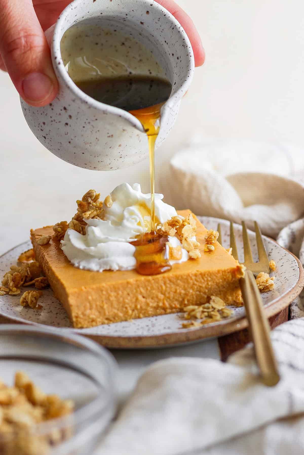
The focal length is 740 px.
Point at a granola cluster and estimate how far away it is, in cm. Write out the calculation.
Location: (206, 313)
Opposite edges: (182, 324), (229, 308)
Size in pixels = sqrt((229 - 182)^2 + (324 - 308)^2) = 50 px
Physical size: about 2.3 cm
Distance from the camera = focal length * physical size / size in pixels = 740 * 2.3 / 50 = 34.0 cm
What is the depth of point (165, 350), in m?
0.321
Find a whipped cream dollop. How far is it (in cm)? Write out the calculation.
Location: (117, 231)
Opposite edges: (71, 261), (164, 202)
Size in pixels = sqrt((164 - 71)^2 + (261 - 202)^2) = 110 px
Physical size: about 5.4 cm
Distance from the camera = focal length * physical size / size in pixels = 740 * 5.4 / 110 = 36.3 cm
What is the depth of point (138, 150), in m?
0.348
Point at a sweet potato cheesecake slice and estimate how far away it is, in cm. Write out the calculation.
Location: (135, 286)
Opposite edges: (51, 285), (237, 281)
Size in pixels = sqrt((237 - 51)^2 + (285 - 281)^2) = 186 px
Physical size: about 8.6 cm
Distance from the camera = focal length * physical size / size in pixels = 740 * 8.6 / 186 = 34.2 cm
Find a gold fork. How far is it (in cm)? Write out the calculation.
Location: (255, 304)
Opposite edges: (242, 222), (269, 385)
Size in pixels = sqrt((269 - 242)^2 + (385 - 222)^2) = 165 px
Physical size: about 6.8 cm
Distance from the camera = focal length * physical size / size in pixels = 740 * 6.8 / 165 = 30.5 cm
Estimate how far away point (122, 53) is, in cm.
36.4
